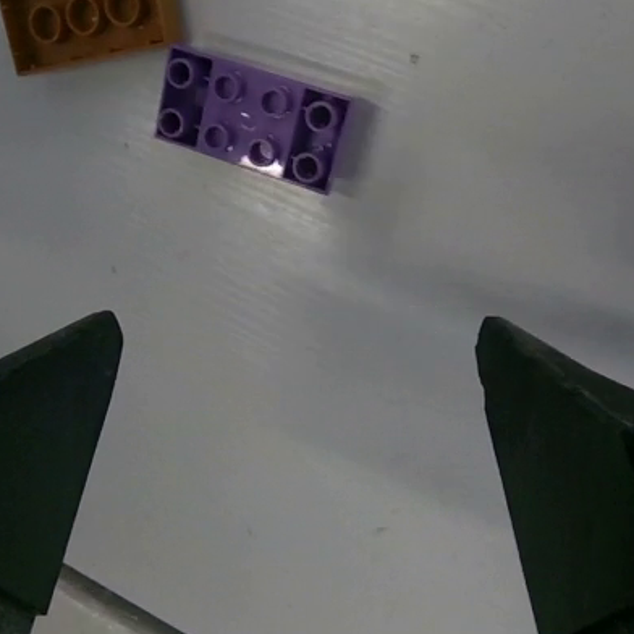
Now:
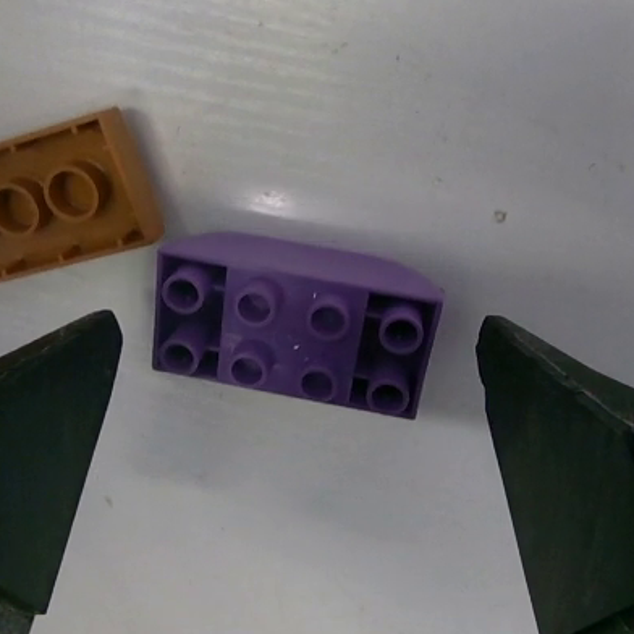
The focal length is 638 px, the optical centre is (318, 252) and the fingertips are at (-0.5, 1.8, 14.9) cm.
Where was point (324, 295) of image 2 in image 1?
[274, 84]
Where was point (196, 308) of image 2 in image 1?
[187, 84]
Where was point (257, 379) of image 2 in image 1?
[221, 145]
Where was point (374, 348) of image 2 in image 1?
[303, 129]
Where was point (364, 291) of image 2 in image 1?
[302, 86]
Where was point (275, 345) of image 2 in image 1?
[236, 118]
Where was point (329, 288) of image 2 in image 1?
[278, 81]
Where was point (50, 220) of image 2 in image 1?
[106, 25]
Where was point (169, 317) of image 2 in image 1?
[169, 92]
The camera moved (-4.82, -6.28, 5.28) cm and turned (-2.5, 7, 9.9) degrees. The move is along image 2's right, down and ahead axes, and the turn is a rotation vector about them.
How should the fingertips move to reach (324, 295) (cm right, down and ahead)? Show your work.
Same point in image 1: (274, 84)
Lens distortion: small
With the camera's turn undone = (274, 84) rotated by (2.5, -7, -9.9) degrees = (162, 68)
Disparity in y = 68 - 295 = -227 px
Pixels from centre = 68 - 252 = -184 px
Depth = (focal length * move down - pixels from centre * move ahead) / disparity = (638 * (-6.28) - (-184) * 5.28) / (-227) = (-4006.64 - (-971.52)) / (-227) = -3035.12 / (-227) = 13.4 cm
Right of the camera = (x - centre x) * depth / focal length = (324 - 318) * 13.4 / 638 = 0.1 cm
Down from the camera = (y - centre y) * depth / focal length = (295 - 252) * 13.4 / 638 = 0.9 cm
Offset = (right, down, depth) - fingertips = (0.1, 0.9, 13.4) - (-0.5, 1.8, 14.9) = (0.6, -0.9, -1.5) cm
If I closed now, would that point be between the fingertips? maybe
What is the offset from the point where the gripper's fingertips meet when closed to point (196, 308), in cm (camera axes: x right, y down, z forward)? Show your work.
Same point in image 1: (187, 84)
Lens distortion: small
With the camera's turn undone = (187, 84) rotated by (2.5, -7, -9.9) degrees = (70, 81)
Disparity in y = 81 - 308 = -227 px
Pixels from centre = 81 - 252 = -171 px
Depth = (focal length * move down - pixels from centre * move ahead) / disparity = (638 * (-6.28) - (-171) * 5.28) / (-227) = (-4006.64 - (-902.88)) / (-227) = -3103.76 / (-227) = 13.7 cm
Right of the camera = (x - centre x) * depth / focal length = (196 - 318) * 13.7 / 638 = -2.6 cm
Down from the camera = (y - centre y) * depth / focal length = (308 - 252) * 13.7 / 638 = 1.2 cm
Offset = (right, down, depth) - fingertips = (-2.6, 1.2, 13.7) - (-0.5, 1.8, 14.9) = (-2.1, -0.6, -1.2) cm
If I closed now, would that point be between the fingertips? maybe
